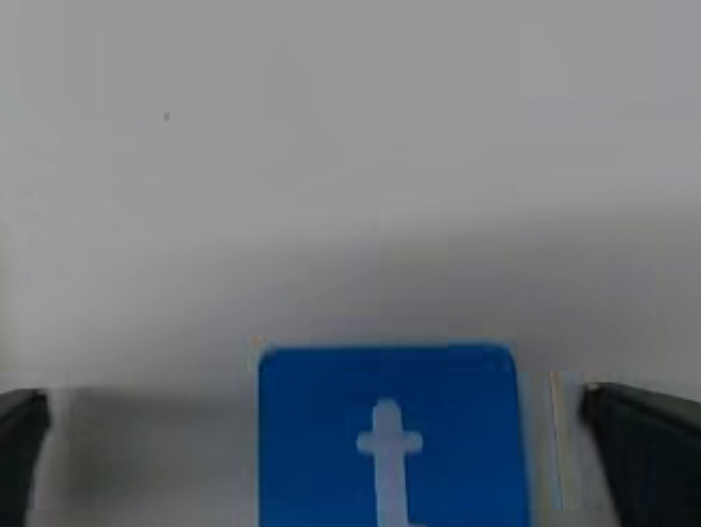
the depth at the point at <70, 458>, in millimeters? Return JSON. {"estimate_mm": 106}
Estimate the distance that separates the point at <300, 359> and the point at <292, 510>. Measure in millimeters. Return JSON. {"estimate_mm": 18}
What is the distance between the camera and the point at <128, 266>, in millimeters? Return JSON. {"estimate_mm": 116}
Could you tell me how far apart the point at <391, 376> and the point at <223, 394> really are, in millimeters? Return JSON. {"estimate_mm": 22}
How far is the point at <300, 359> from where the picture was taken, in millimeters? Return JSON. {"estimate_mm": 104}
